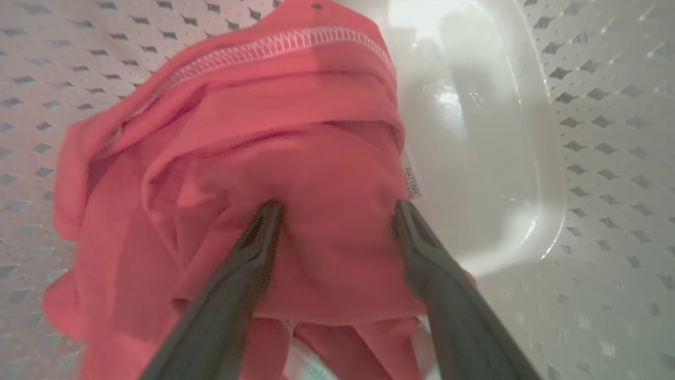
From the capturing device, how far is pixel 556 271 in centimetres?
19.4

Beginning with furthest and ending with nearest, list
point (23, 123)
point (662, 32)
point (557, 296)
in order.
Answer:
point (557, 296)
point (662, 32)
point (23, 123)

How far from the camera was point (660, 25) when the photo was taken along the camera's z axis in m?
0.145

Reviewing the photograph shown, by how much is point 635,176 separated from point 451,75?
0.444ft

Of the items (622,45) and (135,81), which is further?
(622,45)

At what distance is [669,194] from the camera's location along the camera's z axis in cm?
17.0

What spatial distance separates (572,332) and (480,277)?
90 mm

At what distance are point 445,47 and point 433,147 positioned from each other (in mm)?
56

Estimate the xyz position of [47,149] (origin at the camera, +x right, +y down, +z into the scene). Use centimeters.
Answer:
(-13.8, -1.9, 13.7)

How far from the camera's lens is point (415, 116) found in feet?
0.558

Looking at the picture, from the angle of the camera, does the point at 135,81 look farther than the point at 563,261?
No

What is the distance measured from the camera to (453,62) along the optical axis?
0.156m

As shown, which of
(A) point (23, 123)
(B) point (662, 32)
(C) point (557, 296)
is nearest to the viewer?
(A) point (23, 123)

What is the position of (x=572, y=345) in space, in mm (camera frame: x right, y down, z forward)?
(174, 116, 209)

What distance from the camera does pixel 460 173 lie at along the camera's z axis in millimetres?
174

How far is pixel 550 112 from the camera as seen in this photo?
0.546 ft

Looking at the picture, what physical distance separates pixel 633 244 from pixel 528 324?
0.292 feet

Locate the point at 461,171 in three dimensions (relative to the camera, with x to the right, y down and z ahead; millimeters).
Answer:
(75, -11, 174)

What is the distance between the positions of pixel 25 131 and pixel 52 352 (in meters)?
0.109

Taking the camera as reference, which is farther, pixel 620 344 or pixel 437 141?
pixel 620 344

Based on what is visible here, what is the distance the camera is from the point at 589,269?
0.191 meters

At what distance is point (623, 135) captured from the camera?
164mm
